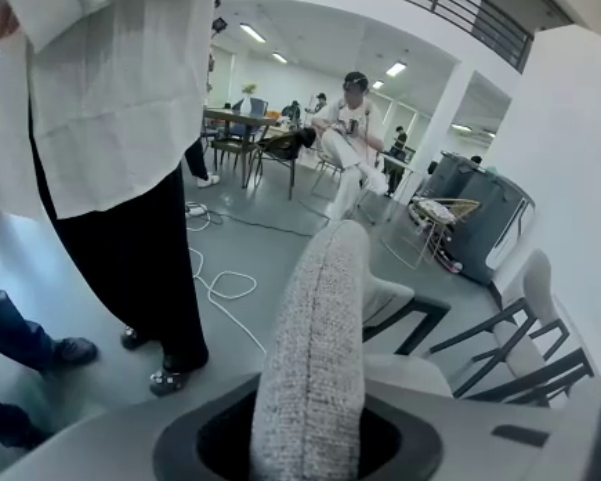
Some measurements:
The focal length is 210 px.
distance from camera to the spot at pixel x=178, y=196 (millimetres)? The spot at pixel x=178, y=196 appears at a camera distance of 329 mm.
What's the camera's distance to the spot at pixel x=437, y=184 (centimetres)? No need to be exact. From where the picture was taken, the spot at pixel x=437, y=184 is about 242 cm away.
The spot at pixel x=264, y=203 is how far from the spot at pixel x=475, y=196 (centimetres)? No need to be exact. Going straight from the spot at pixel x=475, y=196 to the spot at pixel x=264, y=203 covers 201 cm.
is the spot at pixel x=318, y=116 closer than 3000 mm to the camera Yes
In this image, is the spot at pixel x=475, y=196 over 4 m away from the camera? No
